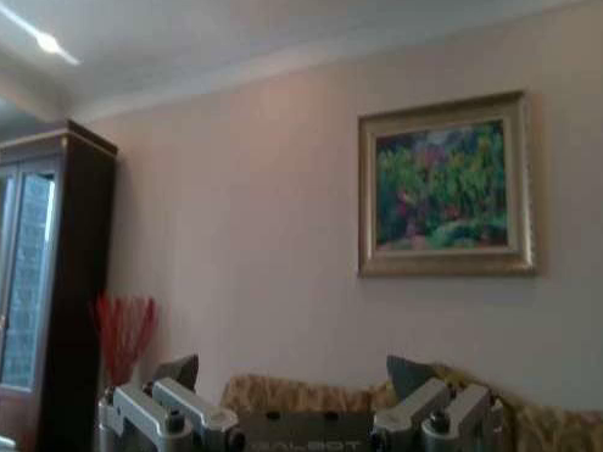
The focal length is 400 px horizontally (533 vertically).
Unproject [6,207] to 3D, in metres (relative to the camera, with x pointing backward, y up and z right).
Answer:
(-2.544, 0.095, -2.012)

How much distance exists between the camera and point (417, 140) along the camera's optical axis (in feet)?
6.842

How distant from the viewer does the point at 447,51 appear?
83.59 inches

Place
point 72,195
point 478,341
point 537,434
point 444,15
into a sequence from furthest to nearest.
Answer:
point 72,195, point 444,15, point 478,341, point 537,434

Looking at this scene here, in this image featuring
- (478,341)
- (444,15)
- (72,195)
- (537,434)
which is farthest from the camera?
(72,195)

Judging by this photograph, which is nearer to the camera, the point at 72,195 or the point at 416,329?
the point at 416,329

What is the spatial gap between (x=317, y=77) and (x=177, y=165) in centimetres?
102.8

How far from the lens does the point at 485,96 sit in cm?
199.0

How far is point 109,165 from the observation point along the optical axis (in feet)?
8.962

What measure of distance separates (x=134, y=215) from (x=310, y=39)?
57.88 inches

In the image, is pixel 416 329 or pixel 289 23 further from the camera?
pixel 289 23

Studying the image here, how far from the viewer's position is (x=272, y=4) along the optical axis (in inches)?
88.38

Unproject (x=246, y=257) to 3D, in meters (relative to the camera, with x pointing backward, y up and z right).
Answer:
(-2.340, -0.140, -0.331)

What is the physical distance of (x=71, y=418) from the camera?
2365 millimetres

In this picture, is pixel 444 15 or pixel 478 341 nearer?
pixel 478 341

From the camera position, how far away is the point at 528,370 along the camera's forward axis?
1777mm

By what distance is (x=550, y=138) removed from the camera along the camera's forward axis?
189.6 centimetres

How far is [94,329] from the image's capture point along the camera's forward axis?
2.560 m

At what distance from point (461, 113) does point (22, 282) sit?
2.720 meters

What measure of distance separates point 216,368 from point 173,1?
1.614 meters

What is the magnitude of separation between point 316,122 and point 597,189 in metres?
1.346

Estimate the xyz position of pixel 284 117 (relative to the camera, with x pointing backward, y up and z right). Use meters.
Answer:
(-2.399, 0.491, -0.109)

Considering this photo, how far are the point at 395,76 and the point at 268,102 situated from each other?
756 millimetres
